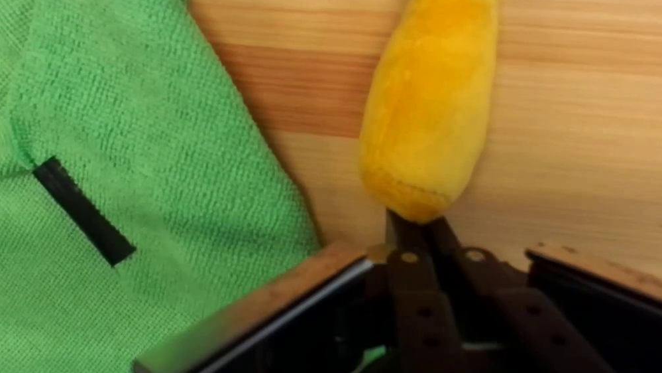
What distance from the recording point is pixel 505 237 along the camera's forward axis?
0.646ft

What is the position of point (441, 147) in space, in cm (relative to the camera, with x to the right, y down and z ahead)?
(3.3, -1.2, 14.6)

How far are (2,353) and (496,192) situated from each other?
0.752 ft

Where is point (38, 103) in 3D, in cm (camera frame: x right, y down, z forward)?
(-11.3, -3.2, 18.9)

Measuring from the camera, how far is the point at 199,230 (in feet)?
0.64

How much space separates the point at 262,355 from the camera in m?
0.09

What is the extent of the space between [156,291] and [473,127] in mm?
149

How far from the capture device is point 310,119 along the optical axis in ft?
0.66

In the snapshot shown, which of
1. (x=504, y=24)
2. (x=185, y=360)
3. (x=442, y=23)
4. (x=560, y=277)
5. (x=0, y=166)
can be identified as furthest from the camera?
(x=0, y=166)

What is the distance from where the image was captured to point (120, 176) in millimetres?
195

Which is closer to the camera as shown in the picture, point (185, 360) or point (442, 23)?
point (185, 360)

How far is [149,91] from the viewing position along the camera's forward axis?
185 millimetres

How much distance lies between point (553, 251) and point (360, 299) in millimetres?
54

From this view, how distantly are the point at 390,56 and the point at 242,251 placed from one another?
96 mm

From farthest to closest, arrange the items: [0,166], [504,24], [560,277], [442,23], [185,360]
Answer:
1. [0,166]
2. [504,24]
3. [442,23]
4. [560,277]
5. [185,360]

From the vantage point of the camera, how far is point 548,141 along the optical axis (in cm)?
18.5

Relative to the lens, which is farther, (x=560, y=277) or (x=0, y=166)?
(x=0, y=166)

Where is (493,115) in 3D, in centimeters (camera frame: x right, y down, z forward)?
(6.3, -2.8, 18.8)

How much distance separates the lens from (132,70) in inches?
7.28

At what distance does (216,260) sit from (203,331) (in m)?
0.10

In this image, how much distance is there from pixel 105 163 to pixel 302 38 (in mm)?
93

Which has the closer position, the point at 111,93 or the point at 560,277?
the point at 560,277

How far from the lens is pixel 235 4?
19.6cm
